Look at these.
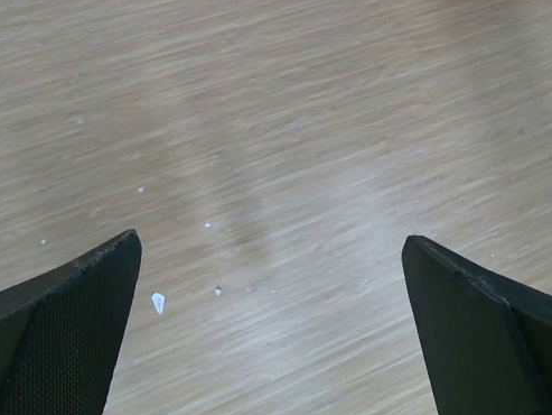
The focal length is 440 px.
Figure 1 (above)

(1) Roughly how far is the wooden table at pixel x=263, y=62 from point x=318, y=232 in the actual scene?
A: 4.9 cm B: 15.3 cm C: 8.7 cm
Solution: B: 15.3 cm
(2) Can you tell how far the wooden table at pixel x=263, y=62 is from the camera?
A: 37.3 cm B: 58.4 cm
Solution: A: 37.3 cm
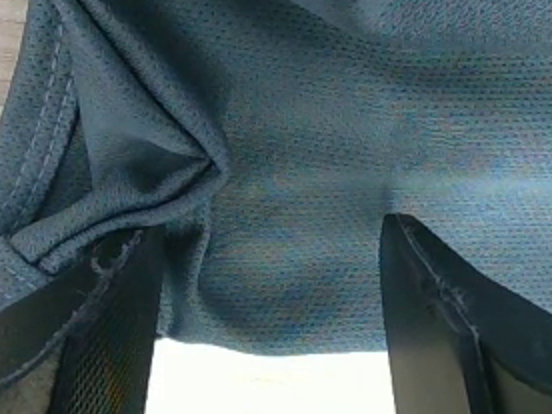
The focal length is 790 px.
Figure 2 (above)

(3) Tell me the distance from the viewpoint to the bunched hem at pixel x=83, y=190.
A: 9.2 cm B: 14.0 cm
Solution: B: 14.0 cm
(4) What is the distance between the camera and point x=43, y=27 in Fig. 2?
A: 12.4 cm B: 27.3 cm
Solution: A: 12.4 cm
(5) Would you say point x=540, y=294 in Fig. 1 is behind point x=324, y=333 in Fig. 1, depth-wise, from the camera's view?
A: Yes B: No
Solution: B: No
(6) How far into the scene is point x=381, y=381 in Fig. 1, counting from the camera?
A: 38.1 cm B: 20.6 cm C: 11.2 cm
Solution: A: 38.1 cm
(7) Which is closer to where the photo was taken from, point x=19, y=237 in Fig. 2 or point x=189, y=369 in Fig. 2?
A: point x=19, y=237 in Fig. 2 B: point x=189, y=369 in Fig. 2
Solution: A: point x=19, y=237 in Fig. 2
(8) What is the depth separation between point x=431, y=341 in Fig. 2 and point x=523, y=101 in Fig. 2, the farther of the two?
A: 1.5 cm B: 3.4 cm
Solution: B: 3.4 cm
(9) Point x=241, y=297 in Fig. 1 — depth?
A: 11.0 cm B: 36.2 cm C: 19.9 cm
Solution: B: 36.2 cm
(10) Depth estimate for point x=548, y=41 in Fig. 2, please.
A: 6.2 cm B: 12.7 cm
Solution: B: 12.7 cm
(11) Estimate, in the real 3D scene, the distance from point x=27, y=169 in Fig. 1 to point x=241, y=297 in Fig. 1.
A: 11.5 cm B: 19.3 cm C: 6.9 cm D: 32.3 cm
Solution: B: 19.3 cm
